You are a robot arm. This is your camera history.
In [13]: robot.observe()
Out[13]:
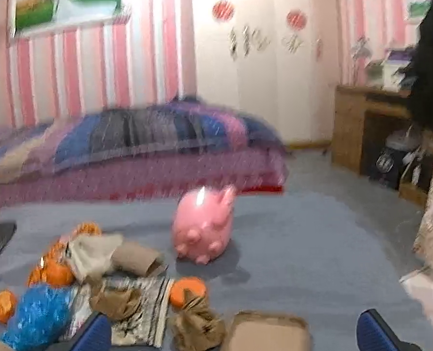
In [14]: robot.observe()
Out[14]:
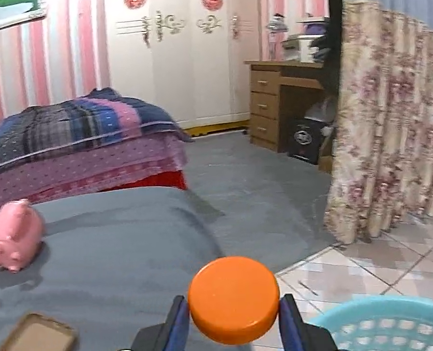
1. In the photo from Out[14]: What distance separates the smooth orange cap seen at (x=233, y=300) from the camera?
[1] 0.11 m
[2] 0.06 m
1
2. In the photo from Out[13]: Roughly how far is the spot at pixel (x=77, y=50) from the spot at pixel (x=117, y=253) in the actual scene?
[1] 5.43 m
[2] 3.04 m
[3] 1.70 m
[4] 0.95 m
2
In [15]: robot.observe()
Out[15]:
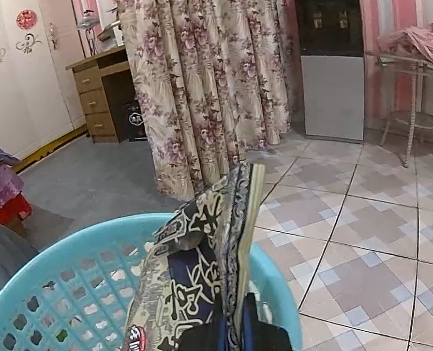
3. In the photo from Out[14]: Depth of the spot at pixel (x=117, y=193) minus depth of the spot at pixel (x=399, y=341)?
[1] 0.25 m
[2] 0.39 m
1
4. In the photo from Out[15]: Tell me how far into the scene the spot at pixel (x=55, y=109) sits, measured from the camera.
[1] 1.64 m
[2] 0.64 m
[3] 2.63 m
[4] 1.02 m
3
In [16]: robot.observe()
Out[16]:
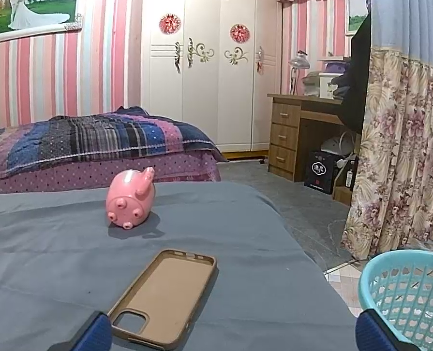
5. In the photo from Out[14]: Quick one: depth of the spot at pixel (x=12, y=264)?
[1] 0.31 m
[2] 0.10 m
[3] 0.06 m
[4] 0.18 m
1
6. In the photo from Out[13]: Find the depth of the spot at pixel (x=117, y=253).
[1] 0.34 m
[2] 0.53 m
1
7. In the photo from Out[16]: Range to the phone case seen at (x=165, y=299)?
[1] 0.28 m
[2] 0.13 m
1
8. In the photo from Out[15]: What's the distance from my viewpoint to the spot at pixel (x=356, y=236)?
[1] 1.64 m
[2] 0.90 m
2
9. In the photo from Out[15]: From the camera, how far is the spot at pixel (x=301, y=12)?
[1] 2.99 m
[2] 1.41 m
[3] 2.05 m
2
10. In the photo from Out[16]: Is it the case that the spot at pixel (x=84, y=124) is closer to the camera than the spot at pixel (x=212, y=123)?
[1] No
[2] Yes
2
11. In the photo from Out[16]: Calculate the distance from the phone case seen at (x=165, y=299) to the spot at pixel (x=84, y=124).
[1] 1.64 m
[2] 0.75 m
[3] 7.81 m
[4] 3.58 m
1
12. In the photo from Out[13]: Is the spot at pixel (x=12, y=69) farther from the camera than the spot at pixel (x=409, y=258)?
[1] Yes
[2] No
1
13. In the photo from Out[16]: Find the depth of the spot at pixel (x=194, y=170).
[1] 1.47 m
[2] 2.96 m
1
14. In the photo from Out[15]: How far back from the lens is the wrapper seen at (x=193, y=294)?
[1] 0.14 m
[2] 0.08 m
1
